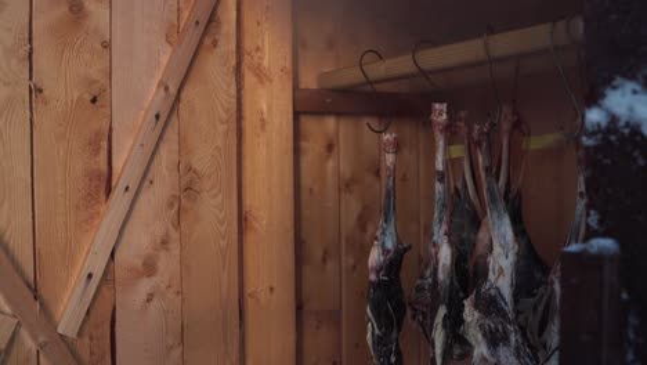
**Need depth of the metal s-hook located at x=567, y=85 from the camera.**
1.89 m

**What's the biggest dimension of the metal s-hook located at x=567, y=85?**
0.25 m

